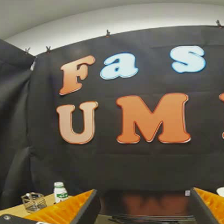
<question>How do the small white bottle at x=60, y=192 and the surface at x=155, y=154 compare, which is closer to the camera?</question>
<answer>The small white bottle at x=60, y=192 is the nearer one.</answer>
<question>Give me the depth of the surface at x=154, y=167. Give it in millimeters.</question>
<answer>That's 824 millimeters.</answer>
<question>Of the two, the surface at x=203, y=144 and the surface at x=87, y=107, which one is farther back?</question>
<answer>The surface at x=87, y=107 is the more distant one.</answer>
